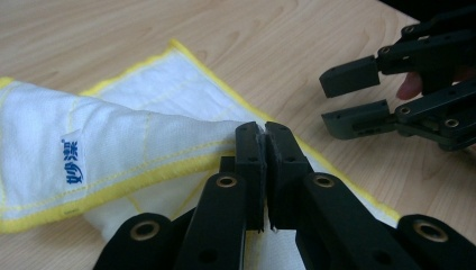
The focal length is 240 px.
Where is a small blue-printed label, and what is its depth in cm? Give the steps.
Pixel: (73, 156)
Edge pixels: (70, 133), (76, 184)
Size in the image = sqrt((76 - 70)^2 + (184 - 133)^2) = 51 px
Physical size ≈ 2.7 cm
Depth = focal length * physical size / size in the image = 240 * 2.7 / 51 = 12.7 cm
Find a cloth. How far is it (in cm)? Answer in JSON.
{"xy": [149, 128], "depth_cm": 13.2}
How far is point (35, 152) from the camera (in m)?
0.118
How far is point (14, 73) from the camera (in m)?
0.200
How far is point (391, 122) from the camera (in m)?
0.148
